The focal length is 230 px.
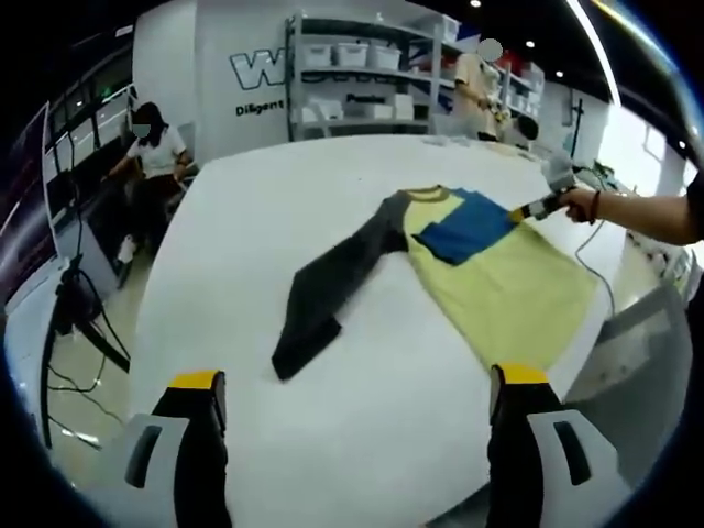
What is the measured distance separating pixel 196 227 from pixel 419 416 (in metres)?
0.500

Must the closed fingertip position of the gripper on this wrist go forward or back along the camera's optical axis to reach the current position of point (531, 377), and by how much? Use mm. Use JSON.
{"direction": "back", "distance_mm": 54}

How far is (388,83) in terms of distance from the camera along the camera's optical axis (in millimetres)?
2331

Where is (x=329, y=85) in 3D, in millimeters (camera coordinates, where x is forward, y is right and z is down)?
(2101, -317, -2046)

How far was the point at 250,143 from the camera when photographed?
212.6cm

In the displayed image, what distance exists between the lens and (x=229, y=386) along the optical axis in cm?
18.2

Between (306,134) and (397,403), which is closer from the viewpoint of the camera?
(397,403)

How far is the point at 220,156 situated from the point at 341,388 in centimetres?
268.5

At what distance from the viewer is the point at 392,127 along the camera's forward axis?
2.648 meters

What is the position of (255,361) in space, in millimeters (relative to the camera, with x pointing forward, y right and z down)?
(208, -103, 100)

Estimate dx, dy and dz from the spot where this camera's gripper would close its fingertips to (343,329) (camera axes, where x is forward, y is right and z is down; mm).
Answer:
(119, -12, 20)

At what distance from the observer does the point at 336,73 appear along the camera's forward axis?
6.278ft

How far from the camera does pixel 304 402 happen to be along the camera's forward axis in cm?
18.0

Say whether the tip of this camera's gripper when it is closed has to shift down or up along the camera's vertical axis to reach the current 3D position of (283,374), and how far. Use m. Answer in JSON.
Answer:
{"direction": "down", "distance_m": 0.052}

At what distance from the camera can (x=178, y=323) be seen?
22.9 cm

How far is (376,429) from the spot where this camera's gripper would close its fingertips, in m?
0.101

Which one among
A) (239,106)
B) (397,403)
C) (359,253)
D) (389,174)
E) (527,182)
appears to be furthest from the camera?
(239,106)

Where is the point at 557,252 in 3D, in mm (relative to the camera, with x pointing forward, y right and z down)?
(353, 416, -23)

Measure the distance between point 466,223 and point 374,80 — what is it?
113.11 inches

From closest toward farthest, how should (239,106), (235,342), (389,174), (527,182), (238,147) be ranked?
(235,342), (389,174), (527,182), (239,106), (238,147)

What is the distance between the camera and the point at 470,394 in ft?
0.596

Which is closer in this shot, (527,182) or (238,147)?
(527,182)

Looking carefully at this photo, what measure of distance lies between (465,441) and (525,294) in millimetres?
226

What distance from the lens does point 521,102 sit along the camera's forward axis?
2614mm

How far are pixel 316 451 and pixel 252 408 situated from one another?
0.070 meters

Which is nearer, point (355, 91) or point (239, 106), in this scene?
point (239, 106)

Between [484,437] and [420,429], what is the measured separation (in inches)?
2.56
